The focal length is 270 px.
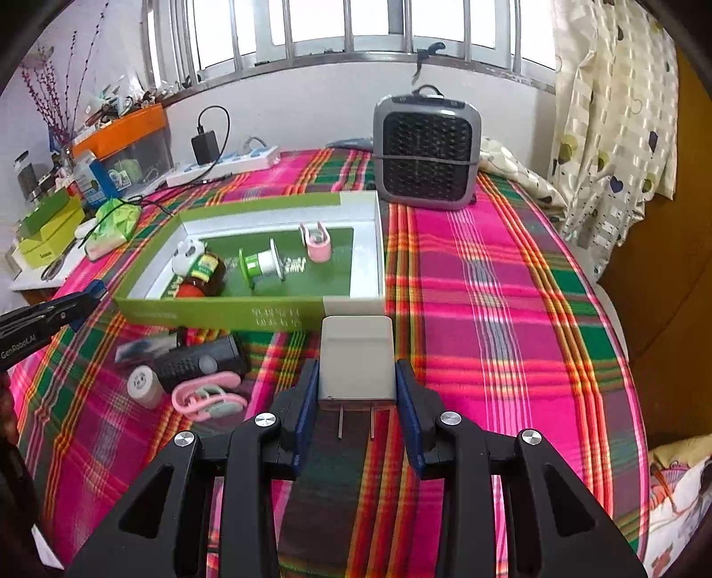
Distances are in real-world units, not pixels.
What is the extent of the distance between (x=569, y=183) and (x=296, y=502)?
2.170 ft

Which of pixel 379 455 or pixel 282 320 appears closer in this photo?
pixel 379 455

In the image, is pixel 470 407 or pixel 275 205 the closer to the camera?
pixel 470 407

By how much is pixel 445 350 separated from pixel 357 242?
13.4 centimetres

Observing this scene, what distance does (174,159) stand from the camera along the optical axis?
610 mm

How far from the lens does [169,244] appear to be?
0.260 metres

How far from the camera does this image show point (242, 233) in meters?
0.281

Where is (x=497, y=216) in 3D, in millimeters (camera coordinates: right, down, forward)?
(176, -101, 294)

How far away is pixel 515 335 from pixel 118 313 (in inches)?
14.60

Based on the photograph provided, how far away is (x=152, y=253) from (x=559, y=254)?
0.445 m

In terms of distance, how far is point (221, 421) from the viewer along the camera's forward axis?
0.472 ft

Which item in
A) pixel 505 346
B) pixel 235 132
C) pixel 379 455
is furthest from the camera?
pixel 235 132

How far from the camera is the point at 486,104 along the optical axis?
481 mm

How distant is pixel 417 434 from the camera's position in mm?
72

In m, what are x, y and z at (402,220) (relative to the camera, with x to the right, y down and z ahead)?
(0.051, -0.083, 0.280)

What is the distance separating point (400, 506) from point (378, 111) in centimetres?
33.0

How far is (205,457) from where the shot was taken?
61 millimetres

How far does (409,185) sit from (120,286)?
313mm

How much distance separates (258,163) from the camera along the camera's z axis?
0.429m

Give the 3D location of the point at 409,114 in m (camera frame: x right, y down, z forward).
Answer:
(0.055, -0.184, 0.224)

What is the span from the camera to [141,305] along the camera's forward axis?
17.5cm

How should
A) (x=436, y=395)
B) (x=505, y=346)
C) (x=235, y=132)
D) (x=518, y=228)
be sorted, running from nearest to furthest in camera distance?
(x=436, y=395) → (x=505, y=346) → (x=518, y=228) → (x=235, y=132)

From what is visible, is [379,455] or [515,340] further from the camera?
[515,340]
